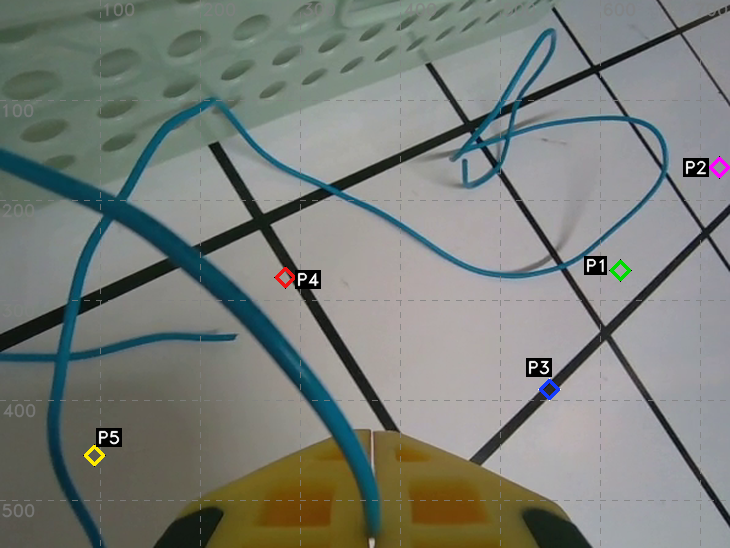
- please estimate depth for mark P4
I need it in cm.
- About 14.8cm
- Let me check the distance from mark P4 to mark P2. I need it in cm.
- About 25.8cm
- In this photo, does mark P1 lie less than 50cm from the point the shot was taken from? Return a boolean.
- True
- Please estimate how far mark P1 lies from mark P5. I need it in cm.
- About 20.3cm
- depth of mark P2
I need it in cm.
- About 26.6cm
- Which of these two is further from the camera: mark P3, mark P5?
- Mark P3
